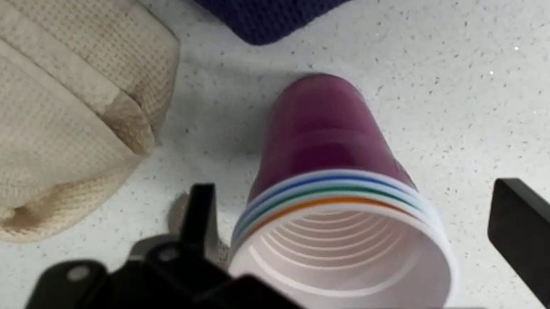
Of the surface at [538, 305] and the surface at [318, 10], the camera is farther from the surface at [538, 305].
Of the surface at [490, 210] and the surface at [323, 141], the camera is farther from the surface at [323, 141].
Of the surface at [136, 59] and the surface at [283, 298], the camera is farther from the surface at [136, 59].
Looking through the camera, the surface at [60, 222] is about 33.4 cm away.
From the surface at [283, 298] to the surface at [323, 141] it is 13.5 cm.
